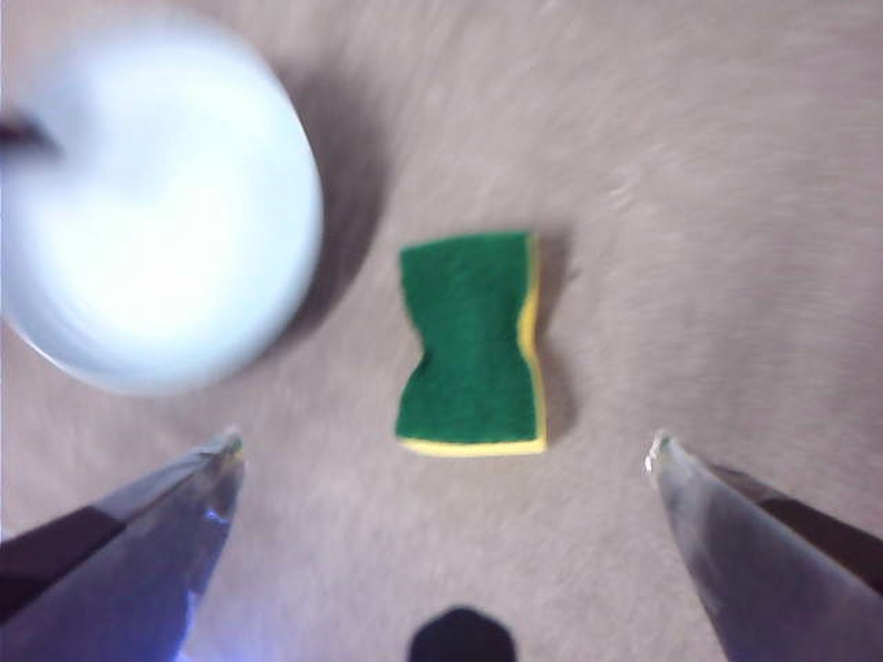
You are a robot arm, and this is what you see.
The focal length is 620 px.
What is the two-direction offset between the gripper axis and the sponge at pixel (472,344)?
You'd move 1.0cm right and 3.6cm down.
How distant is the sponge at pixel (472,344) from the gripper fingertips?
About 14.9cm straight-line.
